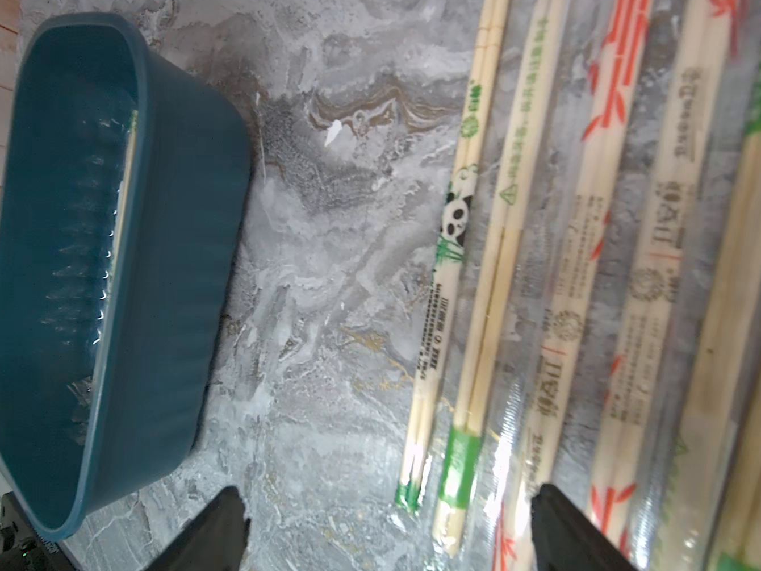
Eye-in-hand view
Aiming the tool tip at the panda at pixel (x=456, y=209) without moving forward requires 0.9 in to the right and 1.9 in up.
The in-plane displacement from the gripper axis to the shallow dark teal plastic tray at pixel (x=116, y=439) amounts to 5.1 in to the left and 1.9 in down.
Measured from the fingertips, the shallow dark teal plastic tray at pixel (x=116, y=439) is 6.1 in away.
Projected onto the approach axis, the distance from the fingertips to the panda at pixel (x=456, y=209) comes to 3.2 in.
